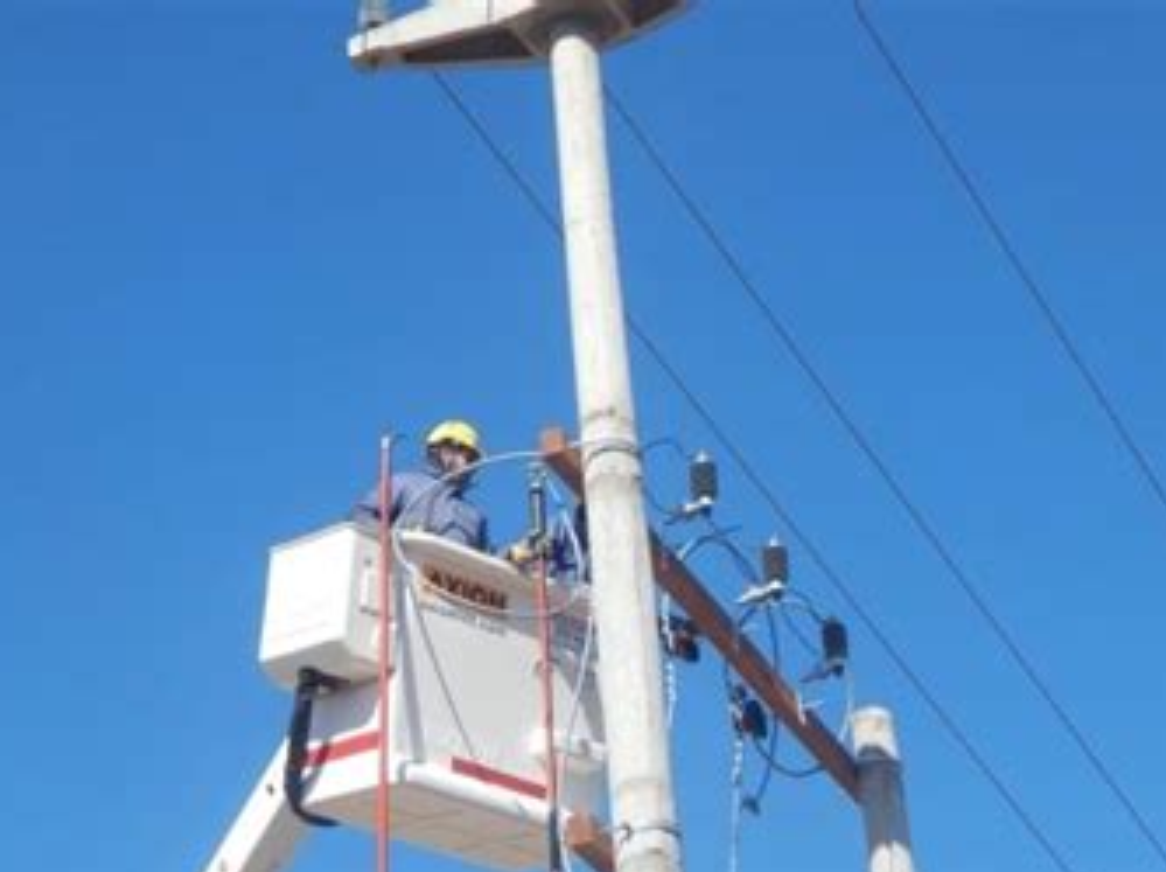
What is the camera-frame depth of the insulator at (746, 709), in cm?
1038.3
